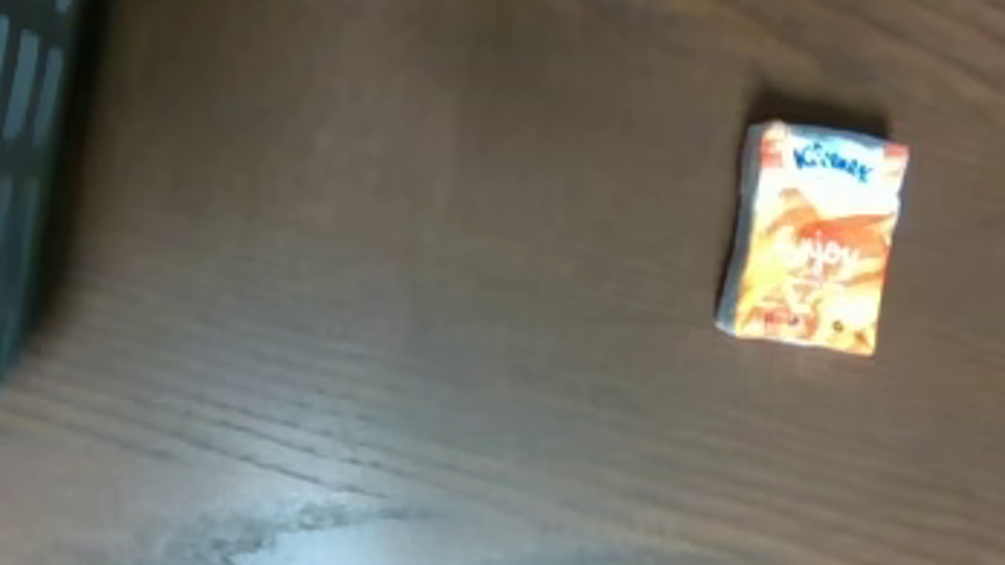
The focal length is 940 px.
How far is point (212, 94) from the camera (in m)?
0.305
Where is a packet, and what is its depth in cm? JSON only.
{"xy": [823, 175], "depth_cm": 30.9}
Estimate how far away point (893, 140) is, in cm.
34.4
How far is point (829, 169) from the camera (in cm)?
30.9
